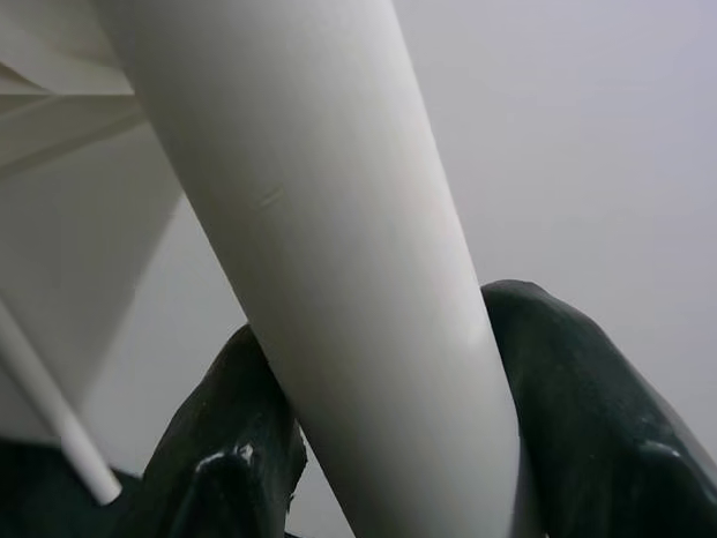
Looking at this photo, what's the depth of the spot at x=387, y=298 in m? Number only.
0.060

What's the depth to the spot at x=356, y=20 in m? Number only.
0.057

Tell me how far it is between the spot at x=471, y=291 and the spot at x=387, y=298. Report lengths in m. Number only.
0.015

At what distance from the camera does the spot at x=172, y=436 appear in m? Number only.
0.062

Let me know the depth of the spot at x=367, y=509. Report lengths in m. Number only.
0.069

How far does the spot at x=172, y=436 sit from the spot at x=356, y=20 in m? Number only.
0.058

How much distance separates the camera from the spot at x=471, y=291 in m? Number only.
0.069

